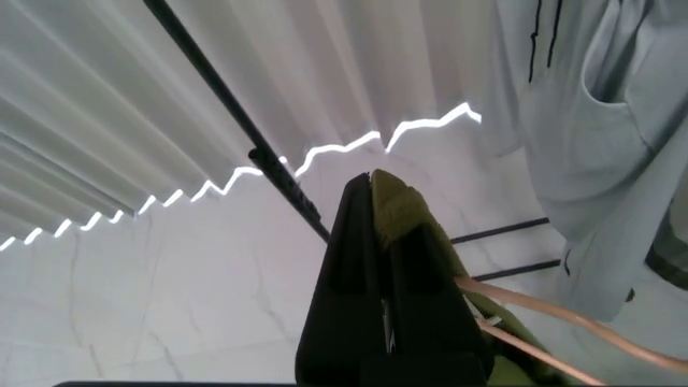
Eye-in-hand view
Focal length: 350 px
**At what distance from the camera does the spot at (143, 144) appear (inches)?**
approximately 53.0 in

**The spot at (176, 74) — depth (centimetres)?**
approximately 114.8 cm

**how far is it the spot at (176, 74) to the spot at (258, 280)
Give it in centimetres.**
approximately 78.1 cm

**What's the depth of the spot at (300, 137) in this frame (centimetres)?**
approximately 148.2 cm

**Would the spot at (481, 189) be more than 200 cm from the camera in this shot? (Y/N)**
N

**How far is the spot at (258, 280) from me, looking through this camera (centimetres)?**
approximately 133.0 cm

